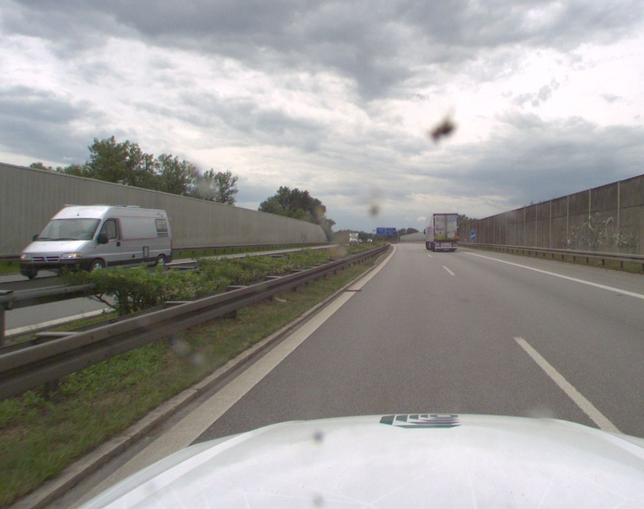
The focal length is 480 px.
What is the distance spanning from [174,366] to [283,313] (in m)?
3.58

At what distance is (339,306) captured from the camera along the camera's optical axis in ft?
36.3

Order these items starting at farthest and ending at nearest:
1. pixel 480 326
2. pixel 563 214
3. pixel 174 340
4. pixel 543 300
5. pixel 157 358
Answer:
pixel 563 214, pixel 543 300, pixel 480 326, pixel 174 340, pixel 157 358

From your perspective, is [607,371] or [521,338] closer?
[607,371]

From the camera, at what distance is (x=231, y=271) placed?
31.4ft

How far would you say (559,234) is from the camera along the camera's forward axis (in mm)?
31674

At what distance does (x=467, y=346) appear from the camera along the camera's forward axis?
646 cm

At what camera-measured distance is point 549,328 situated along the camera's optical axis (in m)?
7.29

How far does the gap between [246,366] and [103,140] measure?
8387 centimetres

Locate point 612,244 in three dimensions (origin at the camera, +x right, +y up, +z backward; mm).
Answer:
(15369, 458, -22896)

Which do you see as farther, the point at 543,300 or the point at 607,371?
the point at 543,300

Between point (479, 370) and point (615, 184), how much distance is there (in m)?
22.4

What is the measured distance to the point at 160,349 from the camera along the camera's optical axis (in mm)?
6334

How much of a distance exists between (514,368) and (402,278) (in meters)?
12.7

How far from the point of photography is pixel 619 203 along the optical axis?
22013mm

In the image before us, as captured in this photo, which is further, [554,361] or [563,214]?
[563,214]

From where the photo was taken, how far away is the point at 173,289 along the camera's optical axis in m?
7.30

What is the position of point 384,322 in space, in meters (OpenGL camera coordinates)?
(1.19, -1.22, -8.67)

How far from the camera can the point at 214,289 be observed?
7.53 m

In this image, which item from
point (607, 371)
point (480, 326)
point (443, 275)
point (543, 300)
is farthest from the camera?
point (443, 275)

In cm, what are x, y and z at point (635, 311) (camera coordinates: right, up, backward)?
(608, -112, -837)

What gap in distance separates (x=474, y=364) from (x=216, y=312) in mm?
3475

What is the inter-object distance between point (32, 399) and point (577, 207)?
30437 millimetres
